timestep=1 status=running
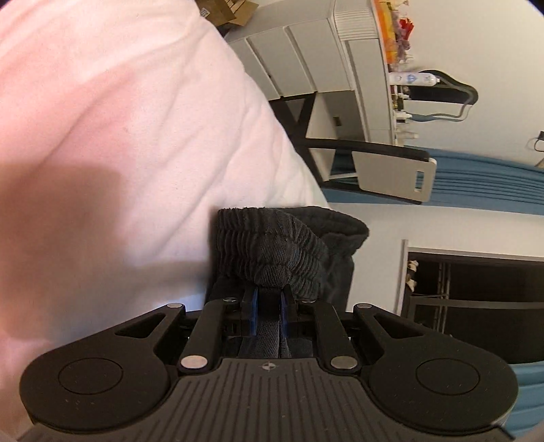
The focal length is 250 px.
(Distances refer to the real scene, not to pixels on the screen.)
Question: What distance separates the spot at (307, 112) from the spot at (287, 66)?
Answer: 253 mm

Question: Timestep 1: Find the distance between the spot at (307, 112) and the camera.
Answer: 1061 mm

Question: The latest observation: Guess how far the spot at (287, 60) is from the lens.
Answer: 824 mm

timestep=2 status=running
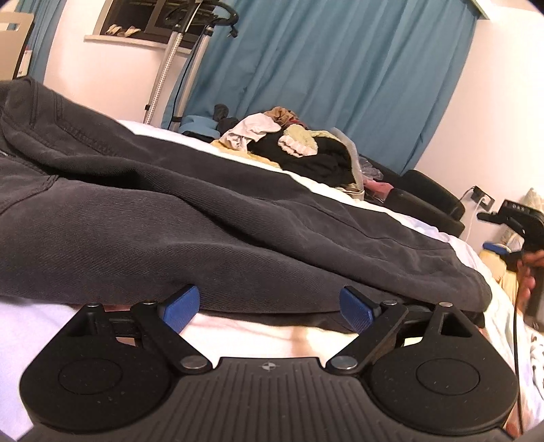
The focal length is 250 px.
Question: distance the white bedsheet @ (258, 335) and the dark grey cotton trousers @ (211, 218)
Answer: 91 mm

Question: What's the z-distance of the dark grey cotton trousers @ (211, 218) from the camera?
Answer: 182 mm

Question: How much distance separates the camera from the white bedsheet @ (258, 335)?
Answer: 169 mm

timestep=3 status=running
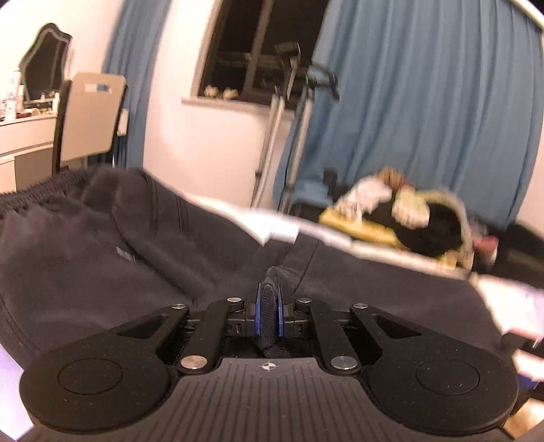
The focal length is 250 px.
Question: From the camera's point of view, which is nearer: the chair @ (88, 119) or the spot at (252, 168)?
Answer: the chair @ (88, 119)

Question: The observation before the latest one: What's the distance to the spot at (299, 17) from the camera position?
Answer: 1042 mm

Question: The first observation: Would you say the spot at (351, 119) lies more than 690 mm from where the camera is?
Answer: yes

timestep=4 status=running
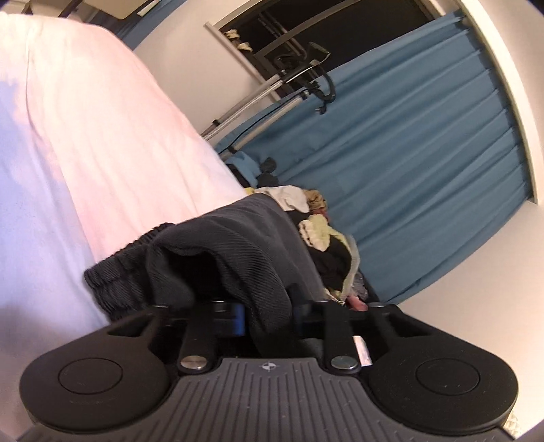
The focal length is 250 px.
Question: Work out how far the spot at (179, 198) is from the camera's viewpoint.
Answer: 309 mm

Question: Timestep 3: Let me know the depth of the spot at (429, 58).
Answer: 986 mm

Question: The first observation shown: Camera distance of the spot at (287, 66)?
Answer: 858 mm

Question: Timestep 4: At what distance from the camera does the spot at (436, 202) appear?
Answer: 1478 mm

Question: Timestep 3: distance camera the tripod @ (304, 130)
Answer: 1003 mm

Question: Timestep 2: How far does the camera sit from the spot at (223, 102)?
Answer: 1276 mm

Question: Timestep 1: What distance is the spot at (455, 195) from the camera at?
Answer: 1362 mm

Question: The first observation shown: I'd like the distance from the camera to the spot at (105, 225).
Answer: 112 mm

